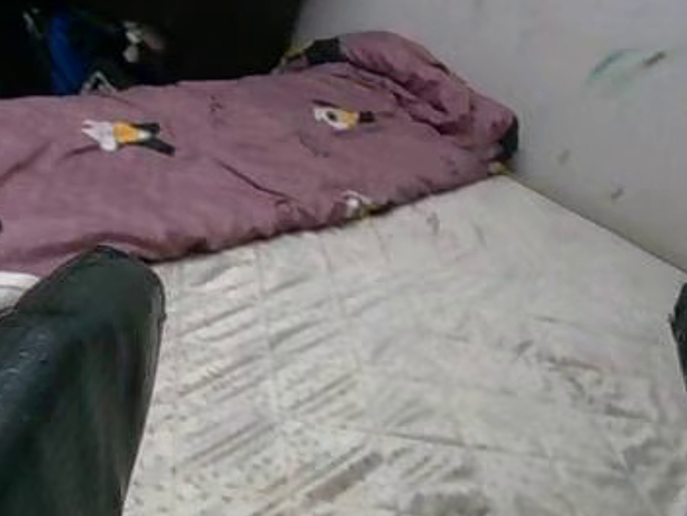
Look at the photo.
Prompt: In this image, is the spot at 578,458 over 400 mm away from the camera?
Response: yes

Prompt: From the camera, how far is the spot at 376,119? A rough figure will do. Tell me briefly.
Response: 1489 mm, roughly.

Prompt: Which of these is closer to the viewer: the spot at 125,195 or the spot at 226,497? Tell me briefly.
Response: Closer: the spot at 226,497

Prompt: how much further back is the spot at 228,394 compared to the spot at 24,378
A rough figure will do. Tell me briefly.
Response: That's about 689 mm.

Prompt: How long would a straight line from the spot at 125,195 to the spot at 376,119 be? A rough figure will do. Tell me briefly.
Response: 640 mm

Prompt: The spot at 419,281 is less than 600 mm from camera, true?
Response: no

